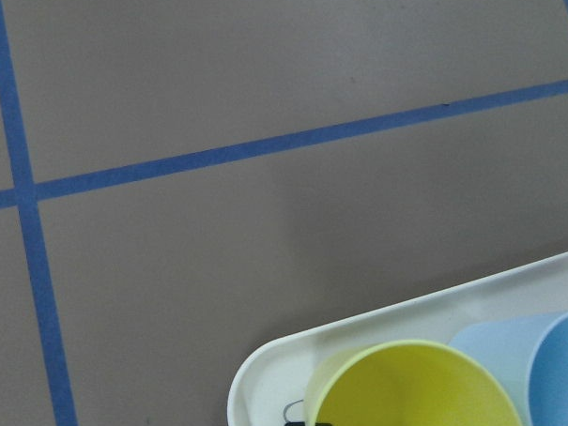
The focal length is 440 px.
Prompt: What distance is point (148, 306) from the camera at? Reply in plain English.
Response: 0.235 metres.

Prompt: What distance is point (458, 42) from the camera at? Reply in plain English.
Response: 0.311 metres.

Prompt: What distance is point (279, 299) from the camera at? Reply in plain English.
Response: 0.249 metres.

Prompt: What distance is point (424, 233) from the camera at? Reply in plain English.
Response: 0.275 metres.

